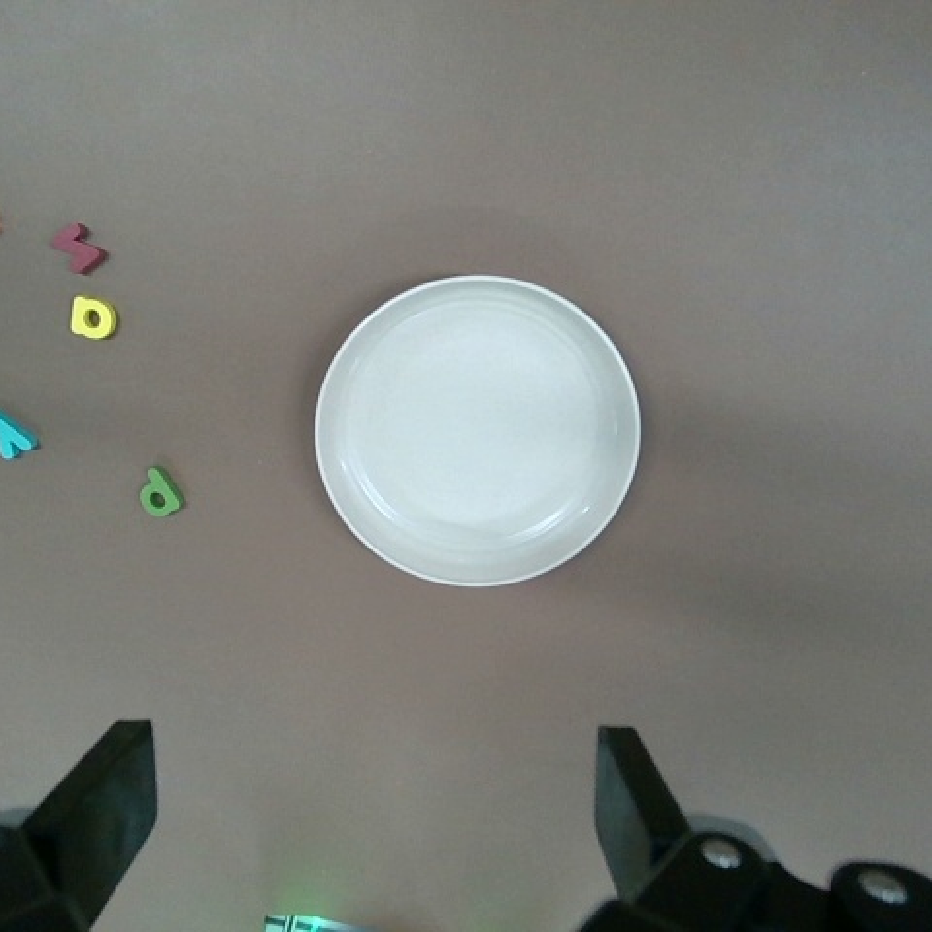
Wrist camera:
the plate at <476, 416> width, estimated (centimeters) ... 19.8
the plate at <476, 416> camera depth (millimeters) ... 476
